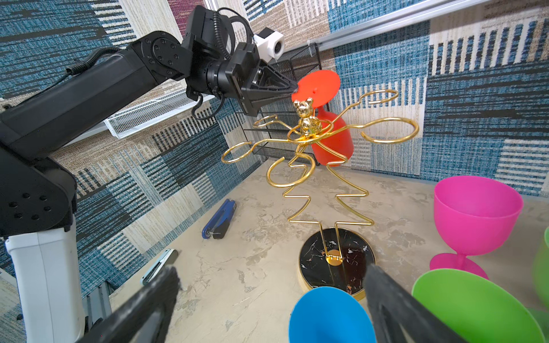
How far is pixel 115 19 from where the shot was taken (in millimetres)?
539

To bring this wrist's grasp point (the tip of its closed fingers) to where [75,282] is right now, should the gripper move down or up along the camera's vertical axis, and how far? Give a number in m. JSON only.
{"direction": "down", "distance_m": 0.087}

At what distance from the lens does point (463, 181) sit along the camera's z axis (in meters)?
0.291

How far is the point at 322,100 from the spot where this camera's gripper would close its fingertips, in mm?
263

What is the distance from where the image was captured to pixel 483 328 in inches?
7.57

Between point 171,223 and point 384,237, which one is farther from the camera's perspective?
point 171,223

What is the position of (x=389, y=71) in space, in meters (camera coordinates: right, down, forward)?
(0.297, -0.229, 0.485)

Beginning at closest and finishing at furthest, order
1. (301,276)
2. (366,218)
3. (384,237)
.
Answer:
(301,276) < (384,237) < (366,218)

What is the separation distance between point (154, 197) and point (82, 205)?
7.03 inches

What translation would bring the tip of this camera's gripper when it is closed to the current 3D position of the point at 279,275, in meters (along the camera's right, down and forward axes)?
(0.019, 0.174, 0.342)

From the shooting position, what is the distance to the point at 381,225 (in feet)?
1.501

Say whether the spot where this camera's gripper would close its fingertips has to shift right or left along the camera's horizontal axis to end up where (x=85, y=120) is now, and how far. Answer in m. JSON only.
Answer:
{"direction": "left", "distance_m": 0.233}

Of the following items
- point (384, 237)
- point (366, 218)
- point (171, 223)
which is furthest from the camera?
point (171, 223)

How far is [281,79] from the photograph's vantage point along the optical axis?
32.1 cm

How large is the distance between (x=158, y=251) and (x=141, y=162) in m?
0.312

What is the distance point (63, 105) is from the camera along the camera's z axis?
0.748 ft

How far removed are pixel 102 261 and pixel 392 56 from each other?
0.973 meters

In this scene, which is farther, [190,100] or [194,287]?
[190,100]

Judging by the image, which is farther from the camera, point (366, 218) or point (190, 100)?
point (190, 100)

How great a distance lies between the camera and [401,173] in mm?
591

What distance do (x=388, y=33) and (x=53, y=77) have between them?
0.811 metres

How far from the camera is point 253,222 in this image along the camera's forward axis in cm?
60.6

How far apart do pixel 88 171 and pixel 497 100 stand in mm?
998

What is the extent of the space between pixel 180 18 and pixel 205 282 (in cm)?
77.7

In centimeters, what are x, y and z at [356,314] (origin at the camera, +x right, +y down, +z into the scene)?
(8.9, 14.2, 20.2)

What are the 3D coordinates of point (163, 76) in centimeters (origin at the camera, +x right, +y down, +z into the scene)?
(-16.2, -13.1, 29.0)

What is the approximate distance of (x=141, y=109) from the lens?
1.919ft
